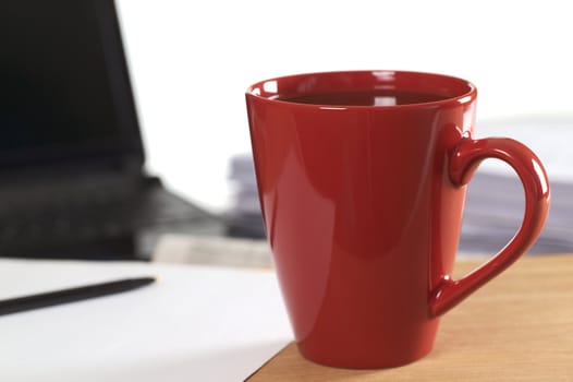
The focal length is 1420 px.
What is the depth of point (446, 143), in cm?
53.8
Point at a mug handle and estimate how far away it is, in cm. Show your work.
Pixel: (529, 218)
Edge pixels: (445, 312), (519, 142)
Size in the image = sqrt((519 - 445)**2 + (312 - 142)**2) = 185 px
True size ~ 7.0 cm
Depth = focal length * true size / size in the image = 1420 * 7.0 / 185 = 53.7 cm
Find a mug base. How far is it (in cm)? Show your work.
Pixel: (365, 359)
Edge pixels: (305, 358), (430, 351)
Size in the image = sqrt((430 - 305)**2 + (358 - 351)**2) = 125 px
True size ~ 5.0 cm
Depth = focal length * true size / size in the image = 1420 * 5.0 / 125 = 56.8 cm
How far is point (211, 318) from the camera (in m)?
0.63
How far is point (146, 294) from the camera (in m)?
0.66
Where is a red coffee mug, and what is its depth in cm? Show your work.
Pixel: (375, 206)
Edge pixels: (368, 71), (383, 366)
Size in the image = sqrt((383 - 368)**2 + (366 - 71)**2) = 295 px
True size ~ 11.4 cm
Depth = focal length * true size / size in the image = 1420 * 11.4 / 295 = 54.9 cm
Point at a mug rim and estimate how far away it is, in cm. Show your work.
Pixel: (380, 74)
Edge pixels: (247, 87), (476, 87)
Size in the image = 476 - 247 = 229 px
True size ~ 9.4 cm
Depth = focal length * true size / size in the image = 1420 * 9.4 / 229 = 58.3 cm
